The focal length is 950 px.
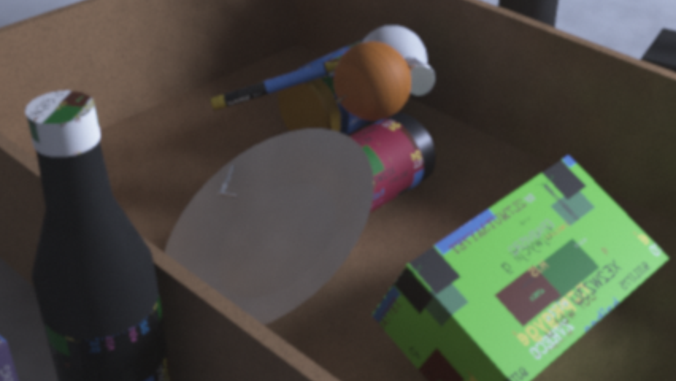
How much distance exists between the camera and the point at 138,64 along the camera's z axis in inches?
33.93

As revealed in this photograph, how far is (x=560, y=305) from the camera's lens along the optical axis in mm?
564

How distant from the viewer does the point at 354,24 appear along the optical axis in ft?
3.017

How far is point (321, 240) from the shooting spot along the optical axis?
60.5 centimetres

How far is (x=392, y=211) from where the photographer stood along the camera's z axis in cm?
75.5

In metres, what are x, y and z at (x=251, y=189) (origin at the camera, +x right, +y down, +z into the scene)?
(-0.060, 0.000, 0.667)

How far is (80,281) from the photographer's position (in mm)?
463

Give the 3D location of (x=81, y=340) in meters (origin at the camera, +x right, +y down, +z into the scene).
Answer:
(-0.128, 0.075, 0.480)

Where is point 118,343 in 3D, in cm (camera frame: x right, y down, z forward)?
(-11.1, 7.8, 48.5)

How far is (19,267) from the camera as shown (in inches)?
27.29

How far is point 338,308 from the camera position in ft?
2.172

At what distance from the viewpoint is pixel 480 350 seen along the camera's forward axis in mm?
530

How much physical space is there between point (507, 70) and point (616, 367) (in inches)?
11.46
